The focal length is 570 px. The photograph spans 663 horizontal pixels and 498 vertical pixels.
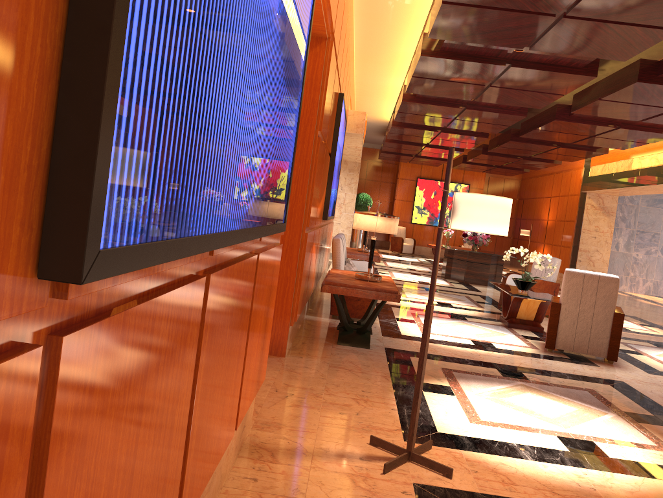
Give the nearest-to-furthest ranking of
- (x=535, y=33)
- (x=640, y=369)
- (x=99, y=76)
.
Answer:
(x=99, y=76) → (x=535, y=33) → (x=640, y=369)

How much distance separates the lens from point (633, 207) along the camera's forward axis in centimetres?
1678

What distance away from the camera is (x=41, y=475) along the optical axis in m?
0.79

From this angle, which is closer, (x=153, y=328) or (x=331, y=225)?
(x=153, y=328)

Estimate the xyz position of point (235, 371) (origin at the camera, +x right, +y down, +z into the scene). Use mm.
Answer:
(-365, 554, 2180)

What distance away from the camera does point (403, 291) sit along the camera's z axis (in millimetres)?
10075

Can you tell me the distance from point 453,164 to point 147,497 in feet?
64.8

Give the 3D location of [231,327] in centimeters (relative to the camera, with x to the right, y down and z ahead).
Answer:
(-35, 35, 199)

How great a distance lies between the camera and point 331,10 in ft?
13.7

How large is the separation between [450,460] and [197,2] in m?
2.82

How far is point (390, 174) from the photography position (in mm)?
23793

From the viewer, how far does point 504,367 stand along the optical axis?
17.8 feet

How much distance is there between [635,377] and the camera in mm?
5739

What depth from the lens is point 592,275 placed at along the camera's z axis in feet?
20.2

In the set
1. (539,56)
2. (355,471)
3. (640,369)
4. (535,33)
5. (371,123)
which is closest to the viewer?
(355,471)

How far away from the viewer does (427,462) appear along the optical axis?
2959 millimetres

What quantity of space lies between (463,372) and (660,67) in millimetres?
4648

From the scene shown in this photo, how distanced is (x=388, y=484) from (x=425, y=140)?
12.3m

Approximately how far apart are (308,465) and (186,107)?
7.48ft

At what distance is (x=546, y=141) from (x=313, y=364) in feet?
32.5

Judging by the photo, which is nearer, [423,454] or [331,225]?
[423,454]

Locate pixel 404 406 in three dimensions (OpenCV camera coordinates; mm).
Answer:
(494, 1224, 3887)

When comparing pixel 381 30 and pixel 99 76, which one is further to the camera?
pixel 381 30
